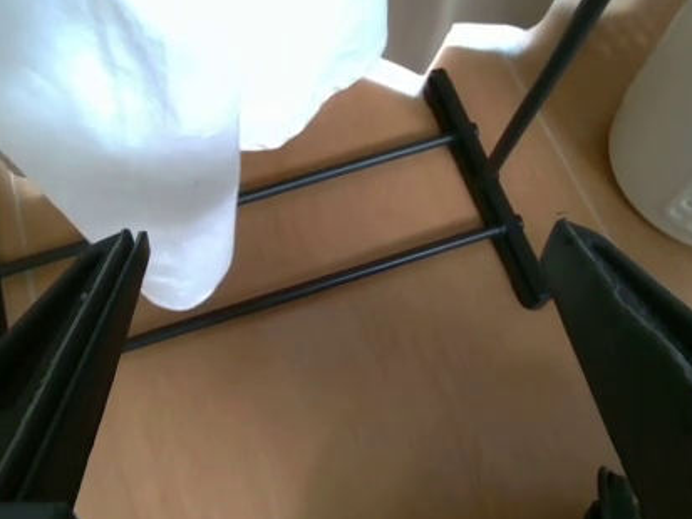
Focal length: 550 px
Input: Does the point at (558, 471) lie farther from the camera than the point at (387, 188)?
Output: No
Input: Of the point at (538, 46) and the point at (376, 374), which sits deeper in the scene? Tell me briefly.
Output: The point at (538, 46) is further.
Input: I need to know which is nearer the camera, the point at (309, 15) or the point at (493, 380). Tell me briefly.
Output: The point at (309, 15).
